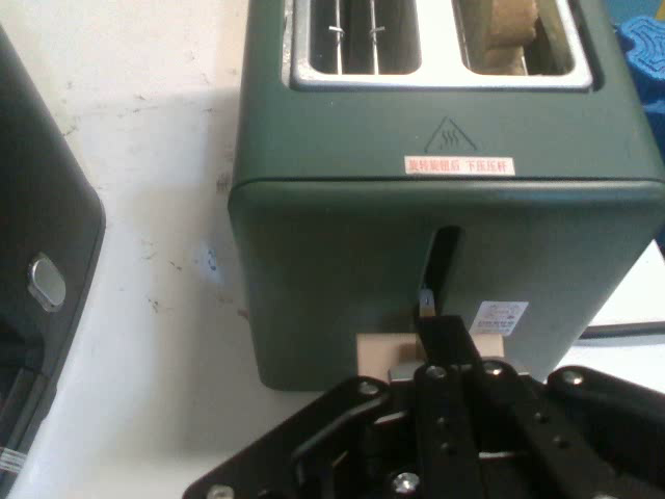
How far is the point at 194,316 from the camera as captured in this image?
32.7cm

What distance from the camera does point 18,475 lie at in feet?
0.925

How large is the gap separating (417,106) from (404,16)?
0.050 meters

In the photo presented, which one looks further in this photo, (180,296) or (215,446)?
(180,296)

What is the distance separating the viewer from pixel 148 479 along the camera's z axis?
11.14 inches

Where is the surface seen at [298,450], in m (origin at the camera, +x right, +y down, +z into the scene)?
(-0.006, 0.038, 0.117)

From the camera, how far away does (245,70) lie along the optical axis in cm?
19.8

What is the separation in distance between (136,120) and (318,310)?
9.31 inches

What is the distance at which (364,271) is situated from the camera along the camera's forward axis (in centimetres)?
19.9

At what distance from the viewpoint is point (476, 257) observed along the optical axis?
0.633 feet

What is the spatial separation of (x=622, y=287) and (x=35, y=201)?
0.294 meters

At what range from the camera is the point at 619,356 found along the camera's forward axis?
0.317 meters

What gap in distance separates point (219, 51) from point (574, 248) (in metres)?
0.318

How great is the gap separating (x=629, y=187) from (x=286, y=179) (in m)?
0.094

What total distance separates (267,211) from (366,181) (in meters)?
0.028

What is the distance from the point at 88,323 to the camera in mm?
323

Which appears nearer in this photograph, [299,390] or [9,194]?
[9,194]

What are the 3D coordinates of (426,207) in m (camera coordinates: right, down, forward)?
(0.026, -0.011, 0.172)

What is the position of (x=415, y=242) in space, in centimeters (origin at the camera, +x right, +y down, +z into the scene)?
(2.4, -0.2, 18.5)

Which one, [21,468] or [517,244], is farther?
[21,468]

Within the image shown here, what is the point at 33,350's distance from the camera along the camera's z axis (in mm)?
289

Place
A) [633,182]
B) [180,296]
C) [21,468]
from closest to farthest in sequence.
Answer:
[633,182]
[21,468]
[180,296]

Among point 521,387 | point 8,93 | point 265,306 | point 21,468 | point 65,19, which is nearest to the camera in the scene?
point 521,387
